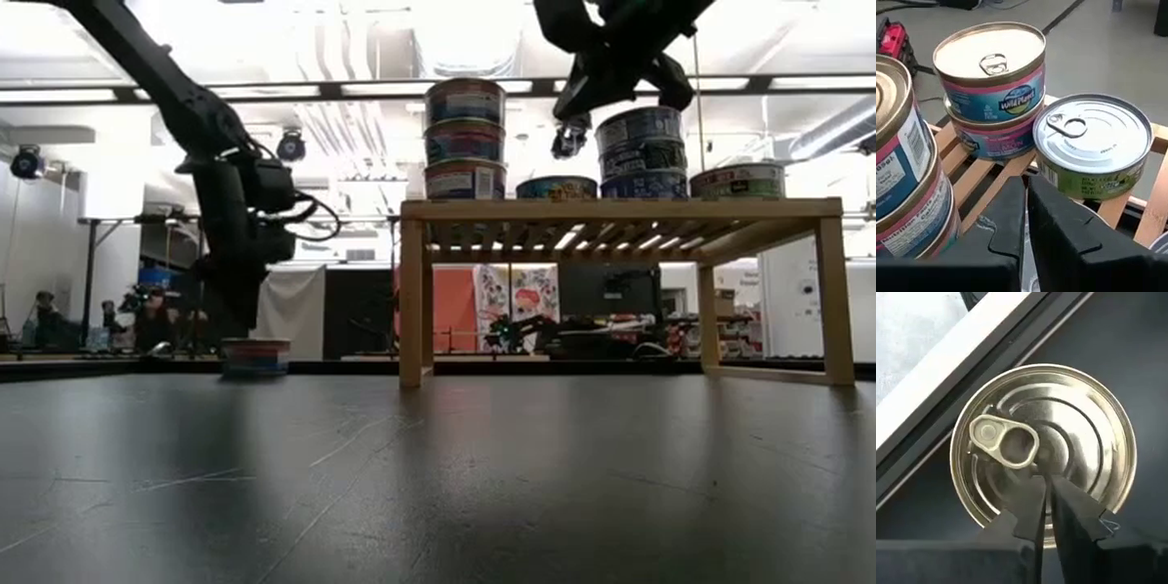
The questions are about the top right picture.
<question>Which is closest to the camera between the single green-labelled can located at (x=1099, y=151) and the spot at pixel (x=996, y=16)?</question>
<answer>The single green-labelled can located at (x=1099, y=151).</answer>
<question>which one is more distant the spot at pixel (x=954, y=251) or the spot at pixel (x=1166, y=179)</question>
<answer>The spot at pixel (x=1166, y=179).</answer>
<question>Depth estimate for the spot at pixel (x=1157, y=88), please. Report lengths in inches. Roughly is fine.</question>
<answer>83 inches.</answer>
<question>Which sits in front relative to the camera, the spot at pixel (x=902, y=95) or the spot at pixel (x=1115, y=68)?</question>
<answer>The spot at pixel (x=902, y=95).</answer>
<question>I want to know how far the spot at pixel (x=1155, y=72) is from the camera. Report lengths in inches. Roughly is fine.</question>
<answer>88 inches.</answer>
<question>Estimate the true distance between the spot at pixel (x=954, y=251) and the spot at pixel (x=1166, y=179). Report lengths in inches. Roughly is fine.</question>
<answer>9 inches.</answer>
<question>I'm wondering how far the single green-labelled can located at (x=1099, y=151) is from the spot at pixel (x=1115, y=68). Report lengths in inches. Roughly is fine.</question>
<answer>89 inches.</answer>
